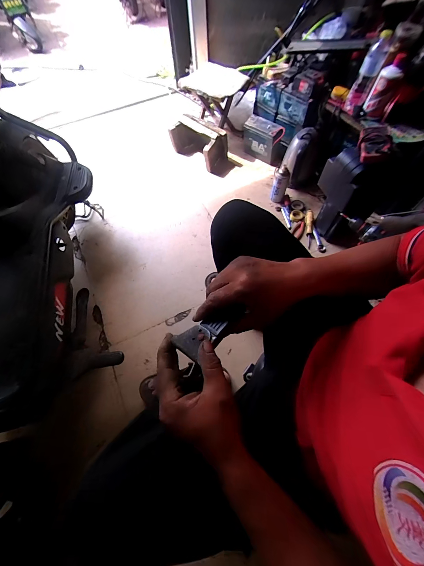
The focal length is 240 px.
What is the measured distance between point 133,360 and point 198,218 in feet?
2.220

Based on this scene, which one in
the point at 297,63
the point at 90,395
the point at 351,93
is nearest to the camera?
the point at 90,395

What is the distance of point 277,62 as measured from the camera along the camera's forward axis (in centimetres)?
112.8

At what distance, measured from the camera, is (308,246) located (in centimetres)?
106.4

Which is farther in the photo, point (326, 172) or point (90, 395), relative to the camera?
point (326, 172)

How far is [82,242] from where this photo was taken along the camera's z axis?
1.076 m

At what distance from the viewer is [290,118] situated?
114.7 centimetres

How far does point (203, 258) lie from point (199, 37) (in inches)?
44.79

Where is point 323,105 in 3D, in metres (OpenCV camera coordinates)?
(0.498, -0.789, 1.075)

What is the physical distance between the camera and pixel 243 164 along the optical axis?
1.318 m

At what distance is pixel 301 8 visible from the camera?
1078 mm

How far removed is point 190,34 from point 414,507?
177.6 centimetres

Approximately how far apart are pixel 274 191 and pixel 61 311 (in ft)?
3.244

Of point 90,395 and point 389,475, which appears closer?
point 389,475

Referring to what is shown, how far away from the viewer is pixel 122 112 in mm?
1560

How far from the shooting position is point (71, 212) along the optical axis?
3.509 feet

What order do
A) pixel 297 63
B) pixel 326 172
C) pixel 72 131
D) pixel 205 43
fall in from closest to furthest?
pixel 326 172, pixel 297 63, pixel 205 43, pixel 72 131

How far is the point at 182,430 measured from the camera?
261 mm

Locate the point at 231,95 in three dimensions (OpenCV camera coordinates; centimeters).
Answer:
(9.5, -92.0, 118.5)

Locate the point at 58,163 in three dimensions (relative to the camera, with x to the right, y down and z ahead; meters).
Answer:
(-0.540, -0.420, 0.847)

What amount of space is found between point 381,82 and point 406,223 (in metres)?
0.526

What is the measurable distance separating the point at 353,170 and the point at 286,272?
0.629 m

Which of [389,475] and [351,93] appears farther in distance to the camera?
[351,93]
